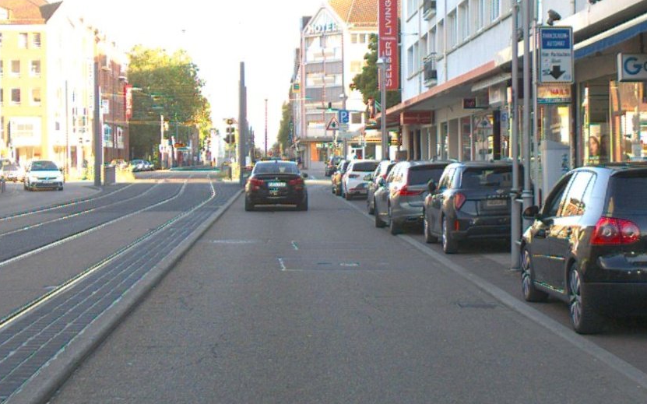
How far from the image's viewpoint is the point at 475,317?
12.7 m

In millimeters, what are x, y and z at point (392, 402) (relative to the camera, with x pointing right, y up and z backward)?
(444, -1226, -8100)

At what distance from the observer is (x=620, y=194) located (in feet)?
35.8

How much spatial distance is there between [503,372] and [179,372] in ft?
7.72

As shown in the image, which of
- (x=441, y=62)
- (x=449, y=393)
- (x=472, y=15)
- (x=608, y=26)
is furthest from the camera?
(x=441, y=62)

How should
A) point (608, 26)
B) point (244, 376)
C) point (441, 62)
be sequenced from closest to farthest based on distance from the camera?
1. point (244, 376)
2. point (608, 26)
3. point (441, 62)

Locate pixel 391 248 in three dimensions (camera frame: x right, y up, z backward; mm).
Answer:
(1192, -780, -22171)

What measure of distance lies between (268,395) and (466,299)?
6.34 m

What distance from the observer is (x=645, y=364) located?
9.54m

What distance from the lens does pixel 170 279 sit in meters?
16.3

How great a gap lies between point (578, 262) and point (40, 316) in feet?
16.5

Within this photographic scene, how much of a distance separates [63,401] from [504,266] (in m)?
10.7

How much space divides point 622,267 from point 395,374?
267 centimetres

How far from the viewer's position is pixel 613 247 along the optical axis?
10780 mm

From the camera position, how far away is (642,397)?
837 centimetres

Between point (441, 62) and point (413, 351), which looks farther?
point (441, 62)

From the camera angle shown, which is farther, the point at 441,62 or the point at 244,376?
the point at 441,62

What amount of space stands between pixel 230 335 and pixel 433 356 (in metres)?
2.05

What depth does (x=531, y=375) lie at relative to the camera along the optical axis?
9.16m

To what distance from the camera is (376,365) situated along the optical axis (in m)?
9.49

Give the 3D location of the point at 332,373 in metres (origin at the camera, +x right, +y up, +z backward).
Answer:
(0.06, -1.19, -9.21)

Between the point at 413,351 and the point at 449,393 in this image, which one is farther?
the point at 413,351

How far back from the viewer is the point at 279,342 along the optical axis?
10.7 meters
